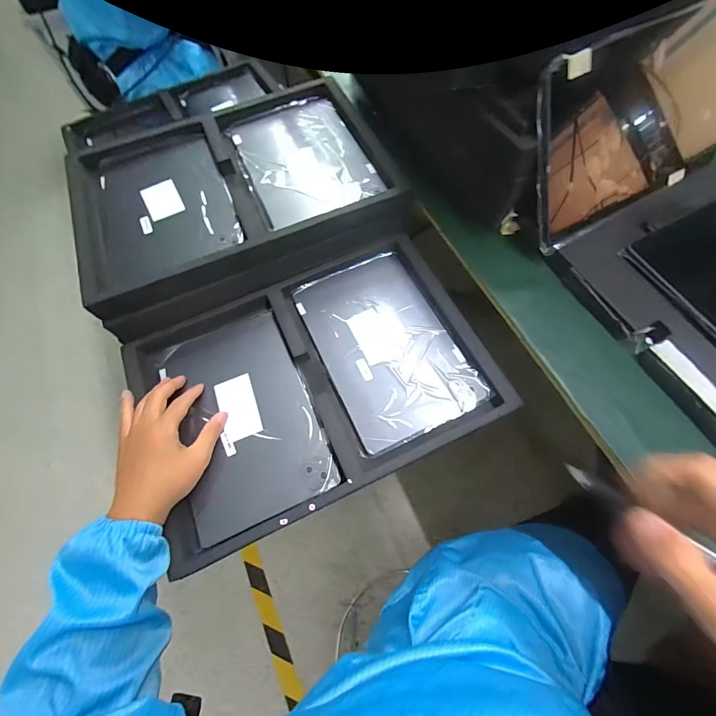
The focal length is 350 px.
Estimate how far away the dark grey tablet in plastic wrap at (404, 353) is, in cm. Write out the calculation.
Edge pixels: (353, 264), (433, 430)
Real span ≈ 25.0 cm
Apparent span = √((433 − 353)² + (430 − 264)²) = 184 px
Distance = focal length × real span ÷ apparent span = 350 × 25.0 ÷ 184 = 47.6 cm
